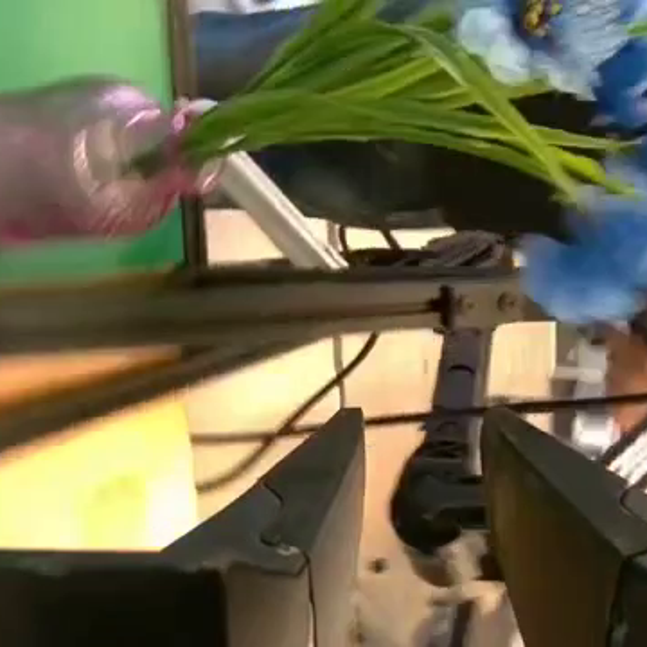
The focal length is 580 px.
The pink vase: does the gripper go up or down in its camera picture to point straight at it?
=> up
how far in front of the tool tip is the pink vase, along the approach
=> ~11.8 centimetres
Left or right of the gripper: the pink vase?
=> left
